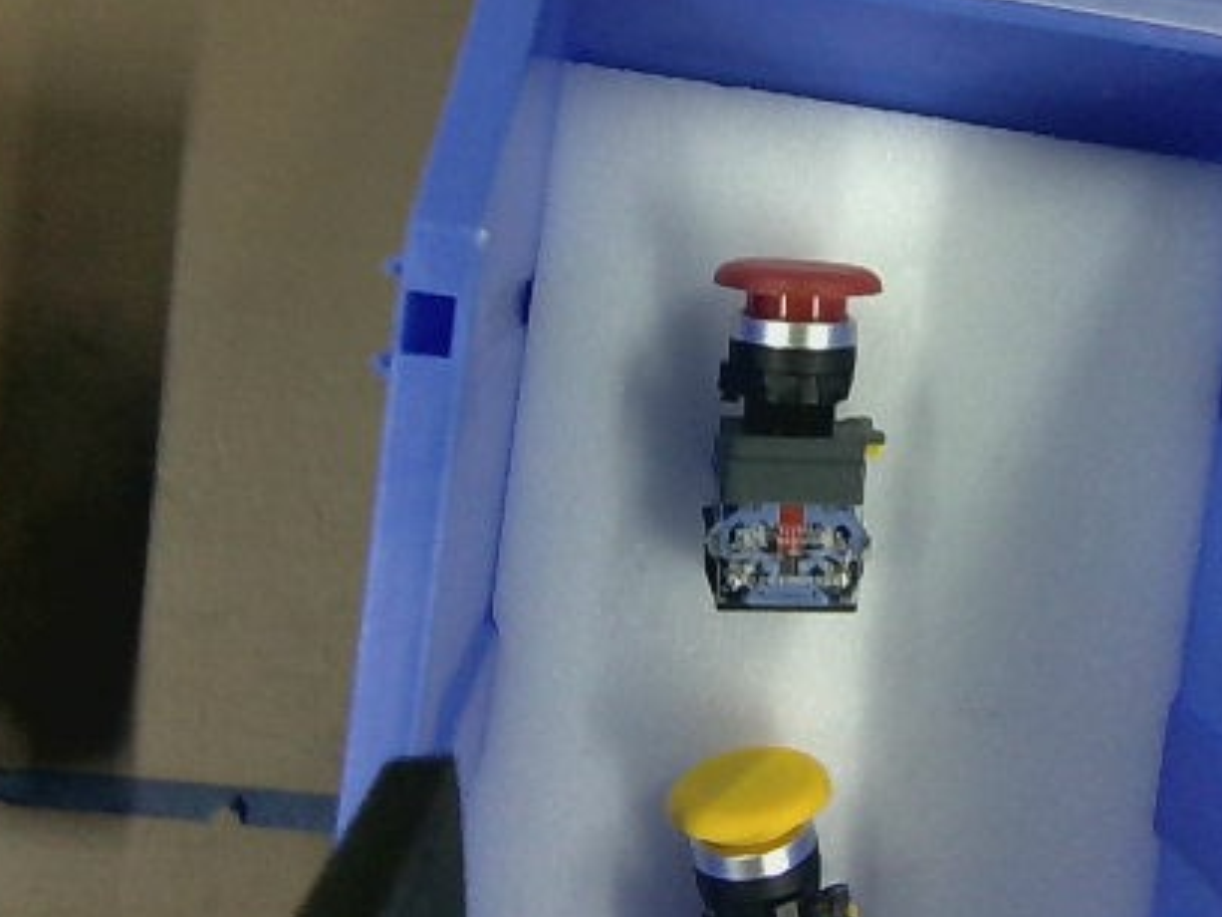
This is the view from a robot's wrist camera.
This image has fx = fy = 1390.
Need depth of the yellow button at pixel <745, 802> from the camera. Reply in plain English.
From the viewpoint of this photo, the yellow button at pixel <745, 802> is 312 millimetres away.

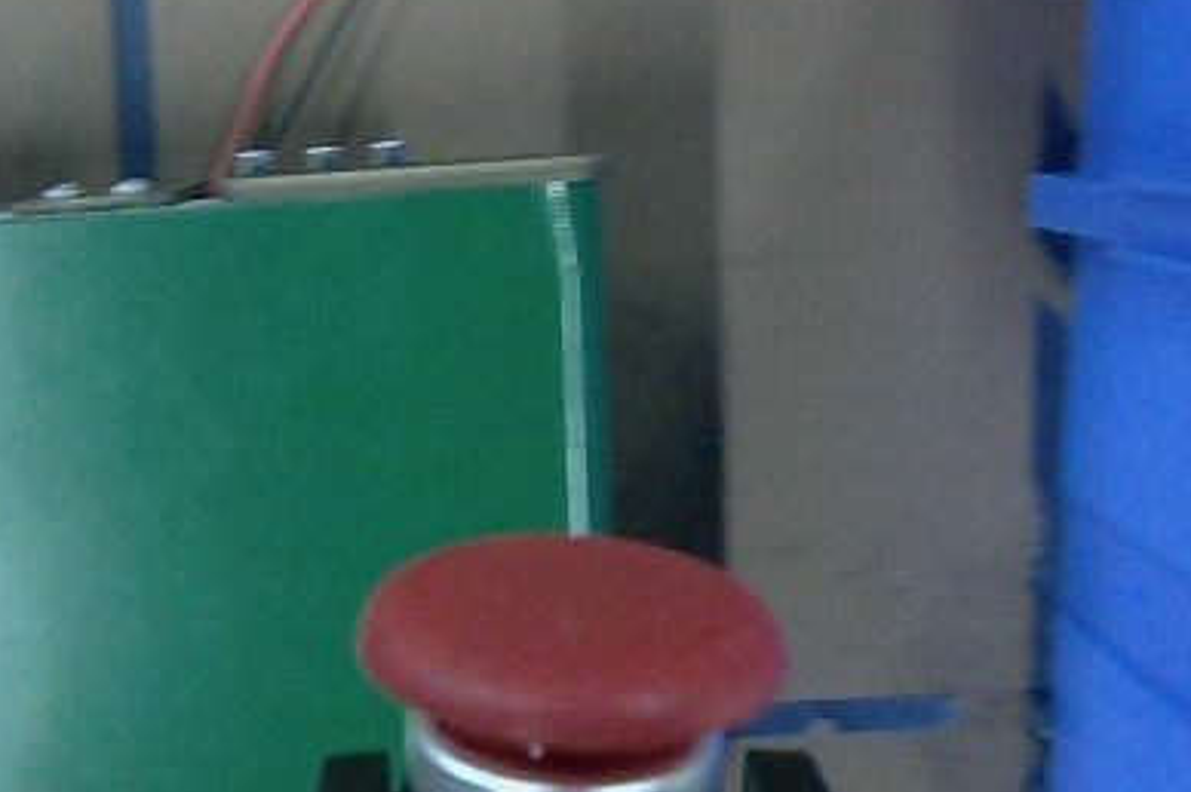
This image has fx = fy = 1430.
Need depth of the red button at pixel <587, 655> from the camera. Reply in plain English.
From the viewpoint of this photo, the red button at pixel <587, 655> is 132 millimetres away.

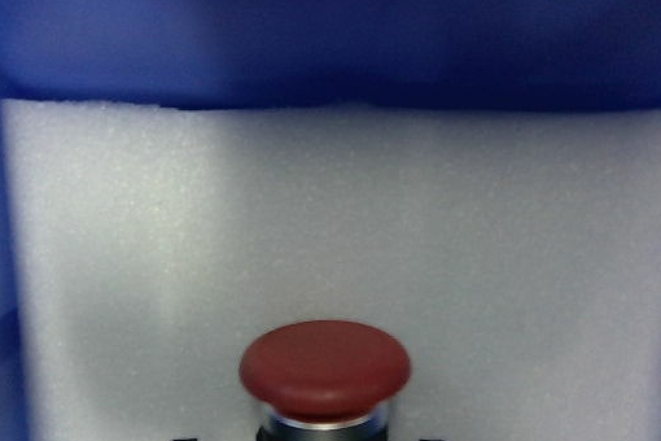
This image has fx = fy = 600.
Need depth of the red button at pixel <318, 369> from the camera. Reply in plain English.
From the viewpoint of this photo, the red button at pixel <318, 369> is 132 millimetres away.

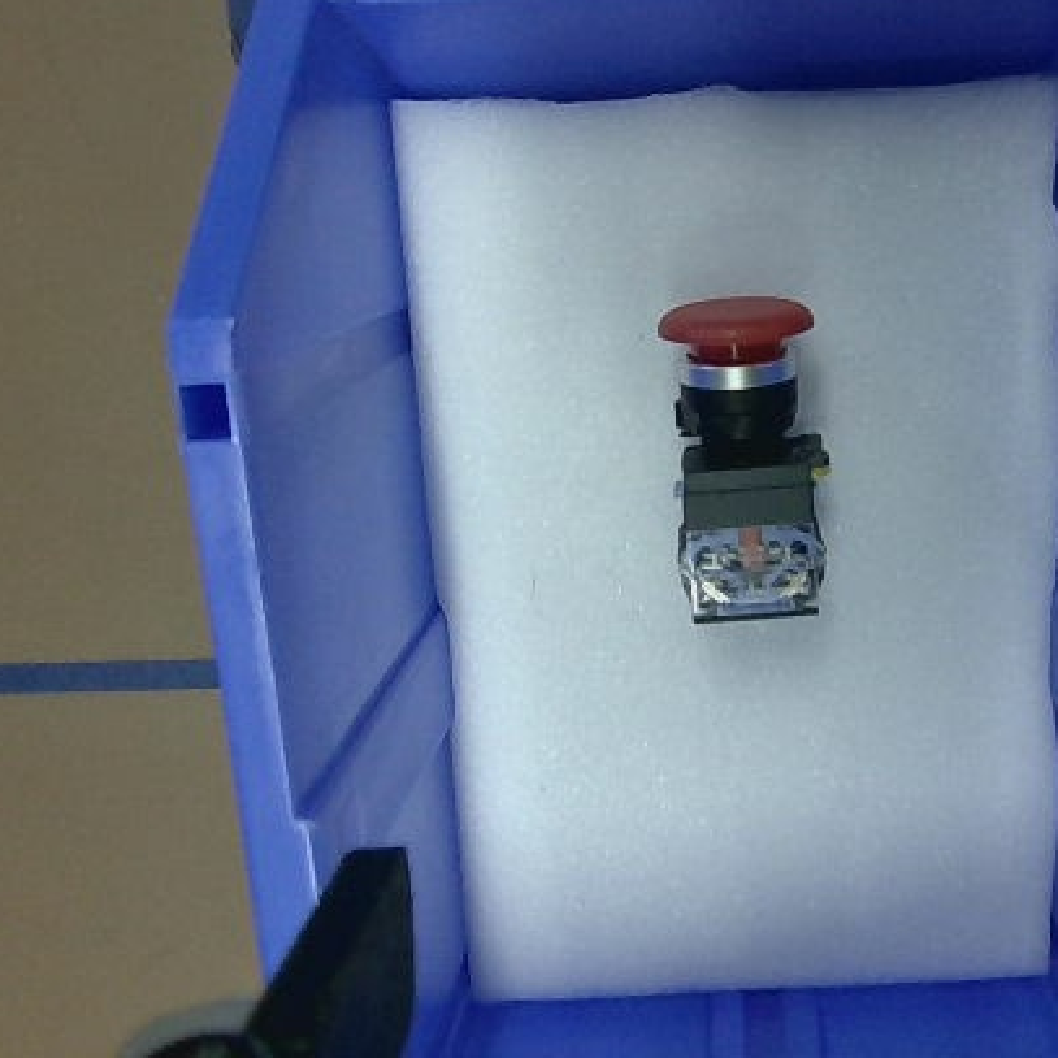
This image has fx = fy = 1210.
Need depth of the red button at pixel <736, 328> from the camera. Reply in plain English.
From the viewpoint of this photo, the red button at pixel <736, 328> is 283 millimetres away.

